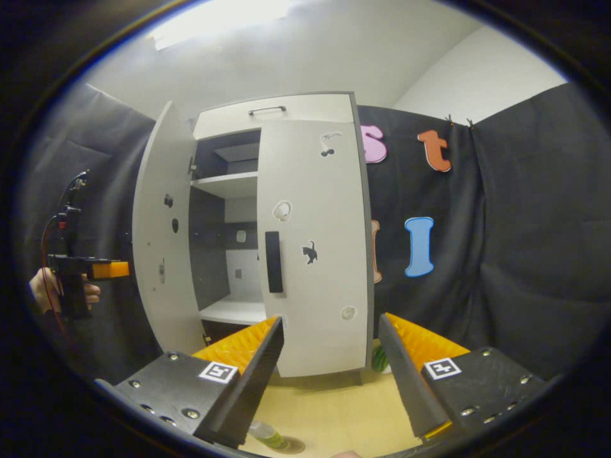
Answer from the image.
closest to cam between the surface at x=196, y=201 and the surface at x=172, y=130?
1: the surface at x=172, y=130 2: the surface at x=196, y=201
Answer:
1
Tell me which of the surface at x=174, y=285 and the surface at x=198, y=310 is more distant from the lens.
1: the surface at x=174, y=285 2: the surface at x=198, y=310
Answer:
2
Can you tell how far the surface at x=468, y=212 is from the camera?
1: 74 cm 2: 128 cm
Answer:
1
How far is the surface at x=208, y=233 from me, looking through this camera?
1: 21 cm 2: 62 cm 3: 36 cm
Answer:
2
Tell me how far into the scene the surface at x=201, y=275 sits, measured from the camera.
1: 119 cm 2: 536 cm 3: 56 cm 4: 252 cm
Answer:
3
